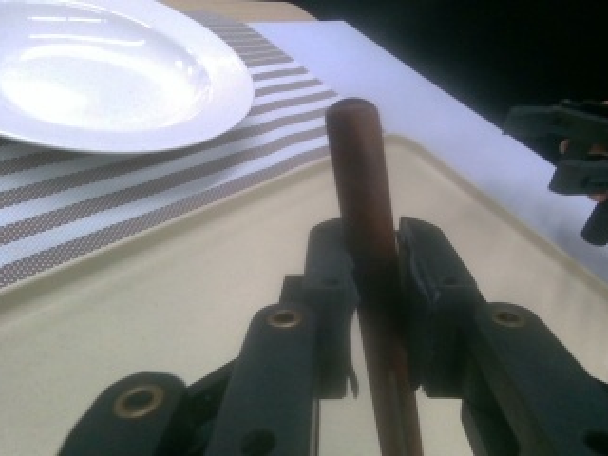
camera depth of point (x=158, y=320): 0.197 meters
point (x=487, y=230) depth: 0.348 meters
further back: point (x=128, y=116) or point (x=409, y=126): point (x=409, y=126)
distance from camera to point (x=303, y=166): 0.302 meters
